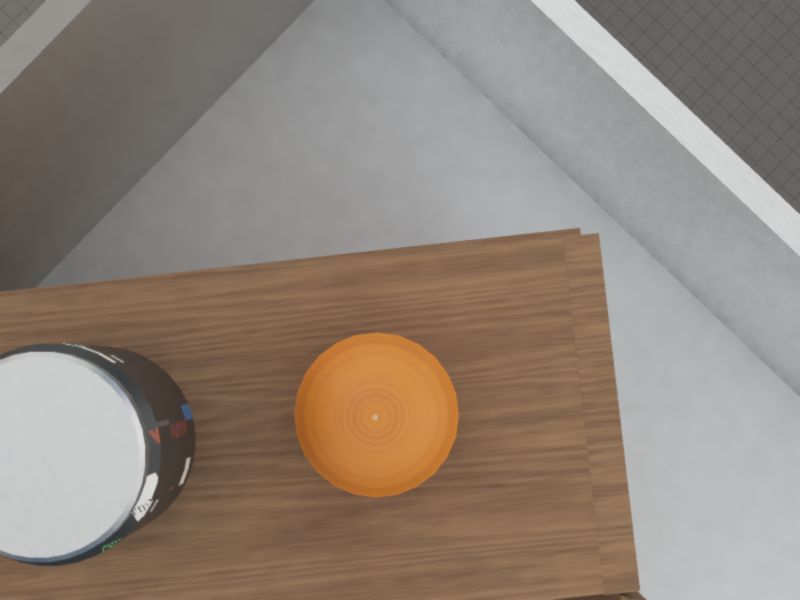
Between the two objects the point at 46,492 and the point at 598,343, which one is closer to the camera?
the point at 46,492

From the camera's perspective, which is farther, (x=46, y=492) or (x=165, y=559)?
(x=165, y=559)

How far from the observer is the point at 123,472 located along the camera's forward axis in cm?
66.9

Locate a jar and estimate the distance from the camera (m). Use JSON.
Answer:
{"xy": [86, 449], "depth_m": 0.669}

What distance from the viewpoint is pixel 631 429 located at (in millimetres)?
1579

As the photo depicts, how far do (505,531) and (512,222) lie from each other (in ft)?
2.615

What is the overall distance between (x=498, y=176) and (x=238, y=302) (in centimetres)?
79.8

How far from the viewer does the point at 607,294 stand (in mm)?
1584

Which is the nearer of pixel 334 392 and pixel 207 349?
pixel 334 392

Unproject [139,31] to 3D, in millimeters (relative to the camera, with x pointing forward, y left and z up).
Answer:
(1195, 182, 188)

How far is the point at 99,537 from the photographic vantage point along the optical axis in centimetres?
66.8

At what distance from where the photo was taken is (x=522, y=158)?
5.211 feet

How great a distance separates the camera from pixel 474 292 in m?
0.816

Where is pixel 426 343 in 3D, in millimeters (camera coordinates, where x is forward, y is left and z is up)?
(815, -13, -21)

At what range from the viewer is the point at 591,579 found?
81.1cm

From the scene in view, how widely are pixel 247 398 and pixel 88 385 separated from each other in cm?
15.3

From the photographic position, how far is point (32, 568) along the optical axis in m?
0.811

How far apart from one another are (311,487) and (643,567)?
82.2cm
